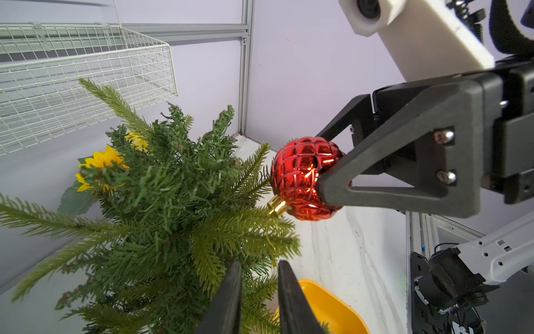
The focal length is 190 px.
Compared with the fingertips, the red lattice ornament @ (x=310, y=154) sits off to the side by 31 millimetres to the right.
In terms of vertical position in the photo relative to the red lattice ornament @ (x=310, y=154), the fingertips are further down.
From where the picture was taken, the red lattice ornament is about 122 millimetres away.
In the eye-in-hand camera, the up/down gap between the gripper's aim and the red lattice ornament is 38 millimetres up.
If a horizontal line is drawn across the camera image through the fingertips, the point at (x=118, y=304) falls below it.
